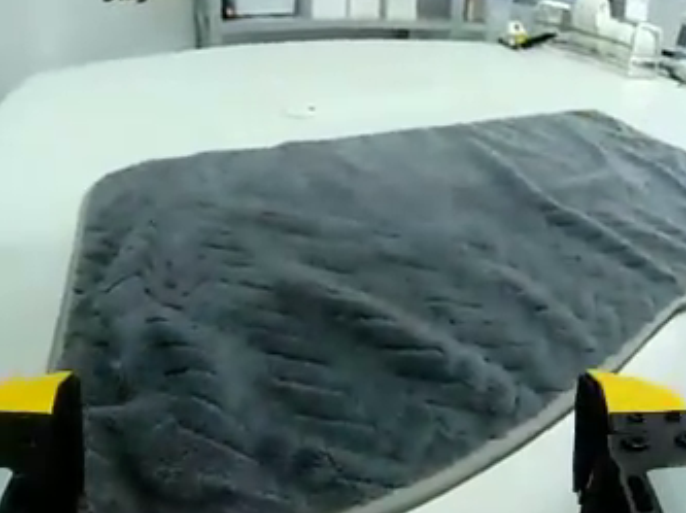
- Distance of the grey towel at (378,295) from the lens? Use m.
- Roughly 0.234 metres.
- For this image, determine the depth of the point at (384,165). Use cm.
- Around 37.6 centimetres.
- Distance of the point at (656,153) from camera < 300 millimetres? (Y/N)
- N
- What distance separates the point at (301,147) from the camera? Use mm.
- Roughly 404 millimetres.
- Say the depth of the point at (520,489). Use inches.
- The point at (520,489) sits about 5.8 inches away.
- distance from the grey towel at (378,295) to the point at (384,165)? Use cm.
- About 17.4 centimetres apart.
